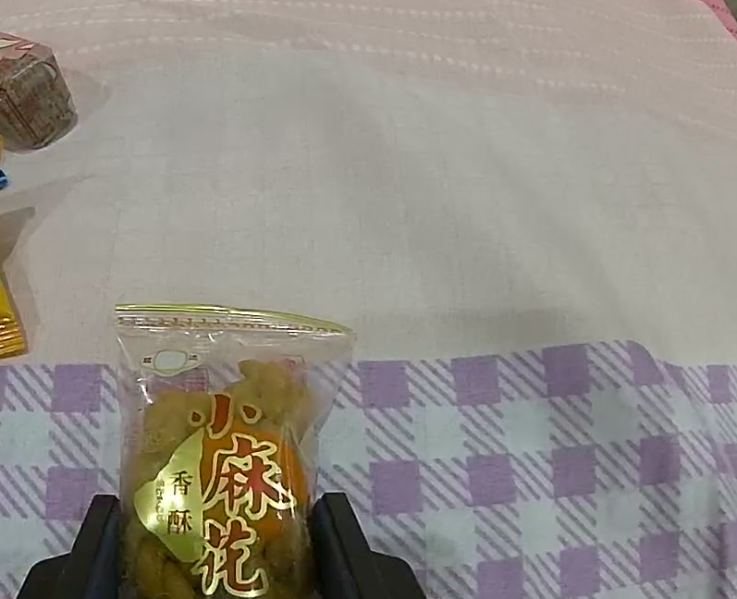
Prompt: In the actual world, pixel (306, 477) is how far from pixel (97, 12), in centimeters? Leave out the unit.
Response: 18.4

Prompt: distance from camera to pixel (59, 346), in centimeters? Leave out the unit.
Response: 11.6

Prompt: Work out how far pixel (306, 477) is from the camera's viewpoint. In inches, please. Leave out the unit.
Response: 4.2

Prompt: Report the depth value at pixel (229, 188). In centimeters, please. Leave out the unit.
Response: 14.6

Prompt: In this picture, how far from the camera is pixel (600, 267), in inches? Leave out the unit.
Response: 6.2

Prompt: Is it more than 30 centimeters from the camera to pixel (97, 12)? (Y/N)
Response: N

